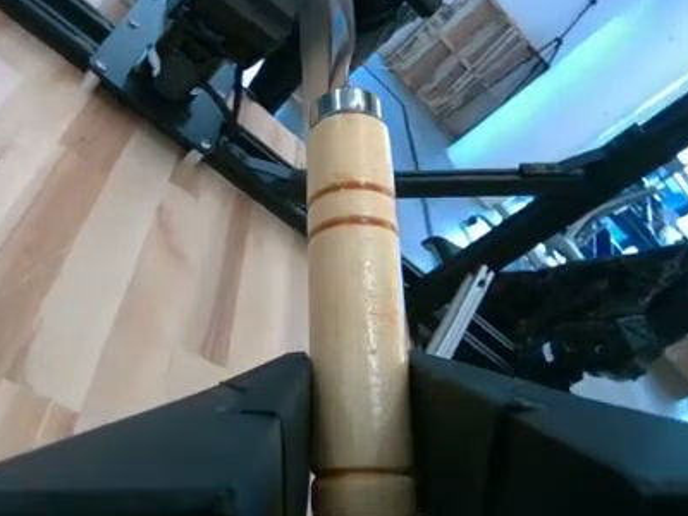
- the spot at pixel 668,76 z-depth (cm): 386
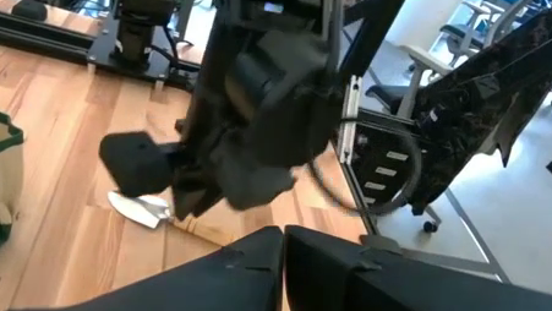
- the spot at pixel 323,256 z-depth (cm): 8
